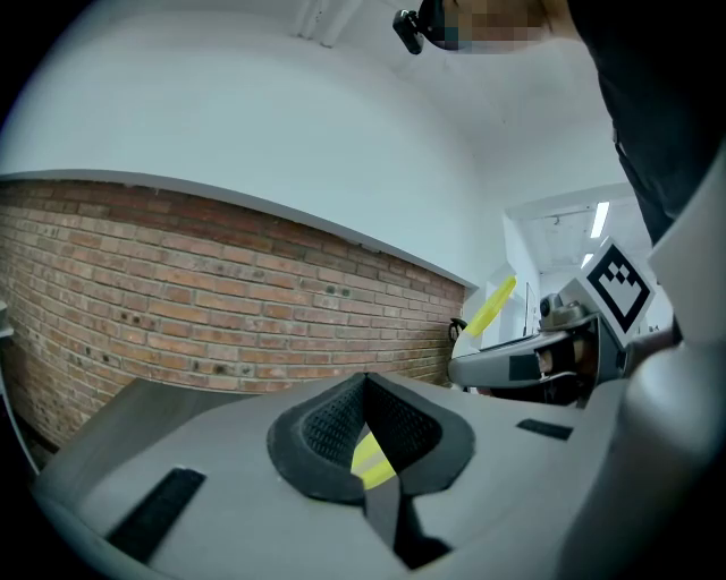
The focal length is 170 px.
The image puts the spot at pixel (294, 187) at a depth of 49.4 centimetres.
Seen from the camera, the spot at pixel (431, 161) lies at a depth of 92.9 centimetres.
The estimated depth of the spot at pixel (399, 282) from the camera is 92.6 centimetres.
